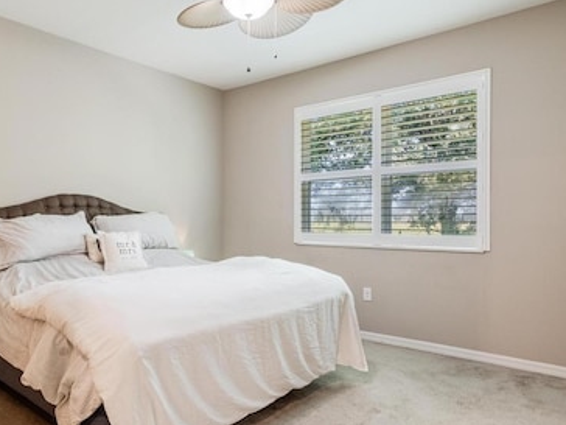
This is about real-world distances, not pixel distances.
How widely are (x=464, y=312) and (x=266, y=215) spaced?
2.14m

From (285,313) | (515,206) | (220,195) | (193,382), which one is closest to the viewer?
(193,382)

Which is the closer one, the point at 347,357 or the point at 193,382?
the point at 193,382

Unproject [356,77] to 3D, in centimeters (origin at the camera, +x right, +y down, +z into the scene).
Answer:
(66, -125, 422)

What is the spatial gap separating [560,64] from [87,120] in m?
3.67

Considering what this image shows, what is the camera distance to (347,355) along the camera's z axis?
2926mm

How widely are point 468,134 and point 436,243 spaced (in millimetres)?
904

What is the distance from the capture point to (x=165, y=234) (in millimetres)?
3766

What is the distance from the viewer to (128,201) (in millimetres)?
4076

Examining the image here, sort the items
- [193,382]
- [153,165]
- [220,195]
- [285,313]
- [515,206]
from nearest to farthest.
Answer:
[193,382] < [285,313] < [515,206] < [153,165] < [220,195]

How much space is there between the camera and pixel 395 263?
3.98 meters

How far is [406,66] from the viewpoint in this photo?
3.95 metres

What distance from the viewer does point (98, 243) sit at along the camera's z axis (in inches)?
122

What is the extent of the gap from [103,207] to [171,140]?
115cm

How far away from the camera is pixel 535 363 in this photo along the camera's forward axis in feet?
11.0

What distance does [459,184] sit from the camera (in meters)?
3.71

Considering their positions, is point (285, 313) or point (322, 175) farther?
point (322, 175)

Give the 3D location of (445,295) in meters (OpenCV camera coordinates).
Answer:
(1.30, 0.68, 3.73)

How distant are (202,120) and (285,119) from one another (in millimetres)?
965

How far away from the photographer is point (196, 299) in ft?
7.00

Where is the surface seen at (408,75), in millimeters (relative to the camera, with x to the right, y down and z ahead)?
(1043, -1163, 3933)

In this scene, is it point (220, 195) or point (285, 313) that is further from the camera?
point (220, 195)

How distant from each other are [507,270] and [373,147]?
4.88 ft
